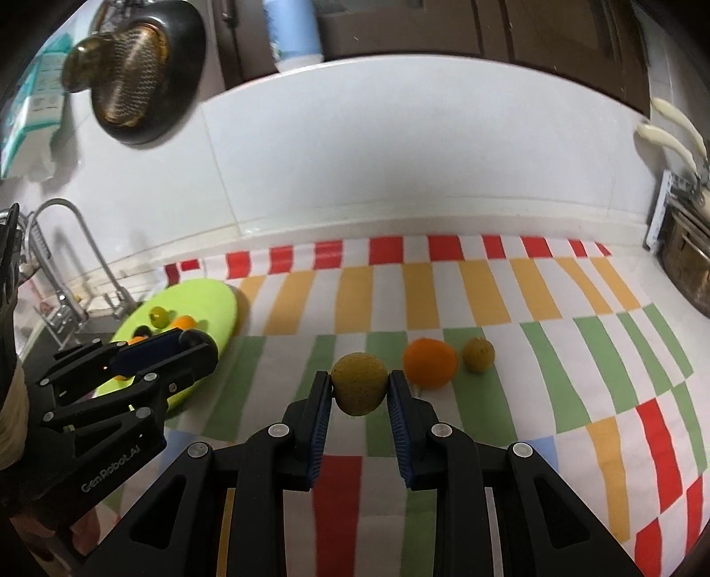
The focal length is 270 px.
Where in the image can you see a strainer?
(129, 76)

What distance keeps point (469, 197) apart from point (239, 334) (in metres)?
0.324

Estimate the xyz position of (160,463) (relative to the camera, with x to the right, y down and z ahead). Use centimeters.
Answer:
(-17.2, 13.6, 16.0)

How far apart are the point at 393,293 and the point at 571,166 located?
32.2 cm

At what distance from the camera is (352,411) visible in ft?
0.370

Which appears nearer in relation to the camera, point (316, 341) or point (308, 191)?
point (316, 341)

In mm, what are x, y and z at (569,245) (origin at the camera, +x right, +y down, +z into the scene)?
(304, -87, 304)

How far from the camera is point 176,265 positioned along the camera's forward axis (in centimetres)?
37.6

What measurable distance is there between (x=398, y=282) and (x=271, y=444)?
0.816 feet

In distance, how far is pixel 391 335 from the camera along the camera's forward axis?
0.802 ft

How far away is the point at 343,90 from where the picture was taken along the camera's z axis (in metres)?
0.235

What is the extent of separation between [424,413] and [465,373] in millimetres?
129

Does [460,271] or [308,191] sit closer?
[460,271]

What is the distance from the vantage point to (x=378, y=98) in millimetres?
241

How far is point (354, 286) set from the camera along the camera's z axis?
1.000 ft

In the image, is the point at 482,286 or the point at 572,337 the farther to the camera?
the point at 482,286

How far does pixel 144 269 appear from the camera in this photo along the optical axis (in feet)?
1.278

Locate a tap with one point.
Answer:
[92,245]

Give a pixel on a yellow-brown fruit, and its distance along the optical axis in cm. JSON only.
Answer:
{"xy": [358, 383], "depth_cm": 11.1}

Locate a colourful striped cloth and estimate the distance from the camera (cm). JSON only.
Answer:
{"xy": [488, 289], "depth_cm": 27.2}

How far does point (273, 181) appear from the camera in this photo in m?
0.313
